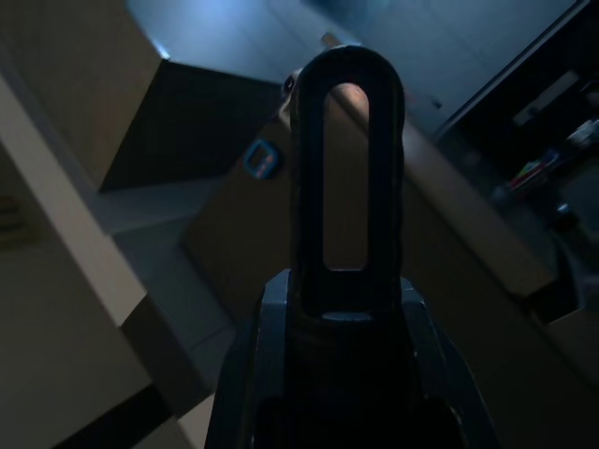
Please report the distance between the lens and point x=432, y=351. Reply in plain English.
The range from the camera to point x=432, y=351 is 72 mm.
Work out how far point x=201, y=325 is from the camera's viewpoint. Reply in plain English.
The distance from the camera to point x=201, y=325 is 733 mm.
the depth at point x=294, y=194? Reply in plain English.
Point x=294, y=194 appears at a camera distance of 75 mm.
